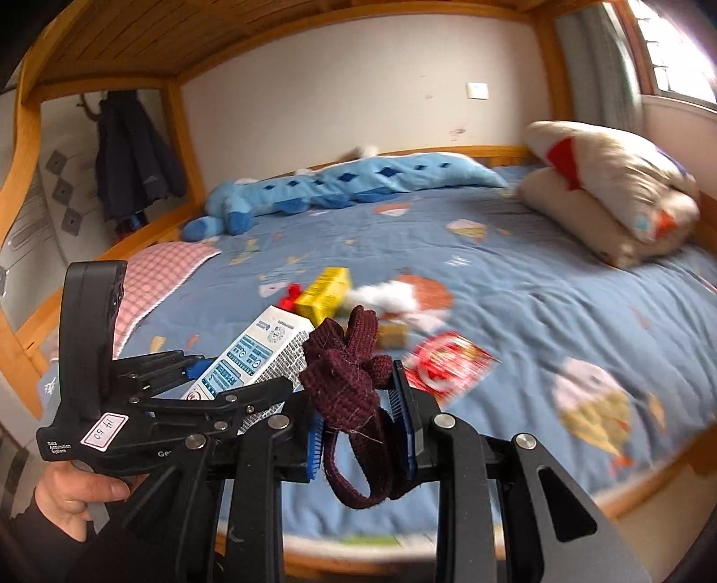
Q1. Does the photo show a red-and-white foil packet?
A1. yes

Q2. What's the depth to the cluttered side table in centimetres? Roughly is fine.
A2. I don't see the cluttered side table anywhere in the frame.

Q3. What depth would a depth sensor at the camera report for the spot at x=374, y=212 in centimetres? Roughly is fine.
A3. around 95 cm

